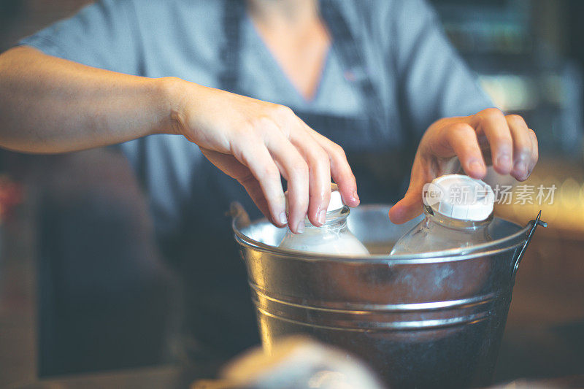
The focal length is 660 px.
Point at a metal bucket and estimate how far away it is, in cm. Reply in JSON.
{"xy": [390, 299], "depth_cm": 51.4}
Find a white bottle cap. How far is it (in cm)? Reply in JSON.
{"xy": [459, 197], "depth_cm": 53.8}
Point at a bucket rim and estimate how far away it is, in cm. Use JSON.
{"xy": [387, 258], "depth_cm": 49.0}
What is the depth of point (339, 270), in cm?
50.8
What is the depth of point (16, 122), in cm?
74.8
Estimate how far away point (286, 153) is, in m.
0.582
